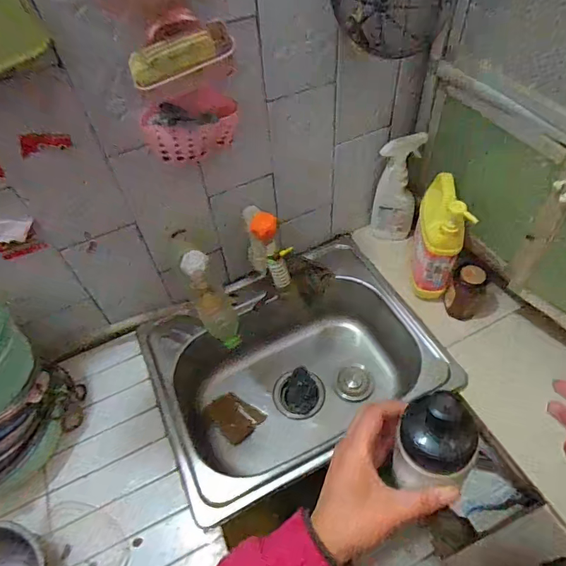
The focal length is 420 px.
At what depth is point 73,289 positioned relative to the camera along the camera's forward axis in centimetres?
74.3

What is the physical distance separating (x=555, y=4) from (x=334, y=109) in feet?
1.08

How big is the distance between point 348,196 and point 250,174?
9.71 inches

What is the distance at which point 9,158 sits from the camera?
55.5 centimetres

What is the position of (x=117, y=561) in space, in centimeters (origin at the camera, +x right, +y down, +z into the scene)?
(-24.2, 40.7, 61.2)

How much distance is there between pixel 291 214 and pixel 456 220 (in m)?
0.32

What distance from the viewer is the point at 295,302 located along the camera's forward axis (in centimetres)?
95.6

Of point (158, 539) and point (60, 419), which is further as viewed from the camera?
point (60, 419)

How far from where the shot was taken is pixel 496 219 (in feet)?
2.40

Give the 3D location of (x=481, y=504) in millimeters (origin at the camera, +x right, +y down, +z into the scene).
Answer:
(422, 472, 893)

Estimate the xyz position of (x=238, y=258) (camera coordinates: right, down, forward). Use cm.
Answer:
(-9.0, -4.9, 84.3)

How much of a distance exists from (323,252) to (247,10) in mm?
510

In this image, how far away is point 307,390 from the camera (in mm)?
920

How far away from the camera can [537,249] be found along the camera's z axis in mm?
660

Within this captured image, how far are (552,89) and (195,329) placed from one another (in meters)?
0.70

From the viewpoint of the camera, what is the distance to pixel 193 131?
57.3 cm

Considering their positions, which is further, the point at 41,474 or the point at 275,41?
the point at 41,474

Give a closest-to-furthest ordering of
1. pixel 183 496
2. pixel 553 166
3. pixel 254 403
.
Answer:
pixel 553 166, pixel 183 496, pixel 254 403

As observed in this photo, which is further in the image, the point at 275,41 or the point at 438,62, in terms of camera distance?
the point at 438,62

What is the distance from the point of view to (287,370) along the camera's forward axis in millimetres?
961

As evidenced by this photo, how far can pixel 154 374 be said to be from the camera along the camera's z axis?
2.642 feet

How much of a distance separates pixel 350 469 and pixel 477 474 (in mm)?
711

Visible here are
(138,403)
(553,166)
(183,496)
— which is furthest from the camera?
(138,403)
